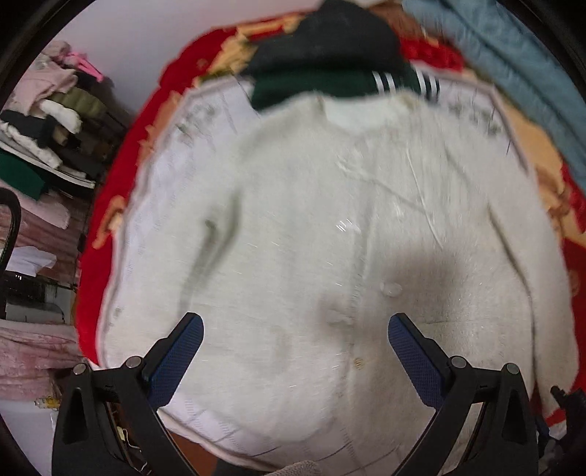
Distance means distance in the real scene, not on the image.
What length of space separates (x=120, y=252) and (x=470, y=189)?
0.67m

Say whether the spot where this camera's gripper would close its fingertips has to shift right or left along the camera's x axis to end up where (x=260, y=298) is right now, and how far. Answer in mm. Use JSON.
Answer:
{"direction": "left", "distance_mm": 44}

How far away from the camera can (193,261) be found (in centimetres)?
32.3

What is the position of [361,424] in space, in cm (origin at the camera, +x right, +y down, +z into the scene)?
(7.9, 20.9, 19.8)

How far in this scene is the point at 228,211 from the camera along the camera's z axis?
1.080ft

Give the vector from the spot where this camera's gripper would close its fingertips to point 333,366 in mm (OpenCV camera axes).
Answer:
(45, 101, 99)

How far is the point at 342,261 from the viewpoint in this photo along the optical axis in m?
0.26

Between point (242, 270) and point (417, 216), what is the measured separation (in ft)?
0.78

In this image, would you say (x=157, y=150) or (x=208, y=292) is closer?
(x=208, y=292)

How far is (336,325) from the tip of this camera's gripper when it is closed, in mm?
136

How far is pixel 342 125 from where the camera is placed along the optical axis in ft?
0.99

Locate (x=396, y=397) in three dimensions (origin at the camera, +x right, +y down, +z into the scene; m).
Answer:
(0.118, 0.172, 0.198)

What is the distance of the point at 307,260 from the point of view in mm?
277

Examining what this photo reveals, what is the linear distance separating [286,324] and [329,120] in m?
0.30

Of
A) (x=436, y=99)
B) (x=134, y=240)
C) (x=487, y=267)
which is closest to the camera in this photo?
(x=487, y=267)

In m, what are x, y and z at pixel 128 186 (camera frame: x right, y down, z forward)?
(-0.436, -0.161, 0.456)

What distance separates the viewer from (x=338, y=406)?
211mm

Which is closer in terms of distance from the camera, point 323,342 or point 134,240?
point 323,342

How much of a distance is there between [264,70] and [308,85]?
0.283 feet

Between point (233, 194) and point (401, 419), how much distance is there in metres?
0.39

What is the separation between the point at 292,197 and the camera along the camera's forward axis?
30.4 centimetres

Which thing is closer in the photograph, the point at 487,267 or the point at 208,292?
the point at 487,267

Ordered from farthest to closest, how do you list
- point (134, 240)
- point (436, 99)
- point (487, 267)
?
point (134, 240) → point (436, 99) → point (487, 267)

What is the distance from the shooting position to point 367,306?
24.3 centimetres

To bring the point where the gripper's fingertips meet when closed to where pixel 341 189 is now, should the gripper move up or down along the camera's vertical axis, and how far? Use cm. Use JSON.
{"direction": "up", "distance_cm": 11.2}

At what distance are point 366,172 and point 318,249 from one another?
0.12 meters

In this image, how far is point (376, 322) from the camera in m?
0.23
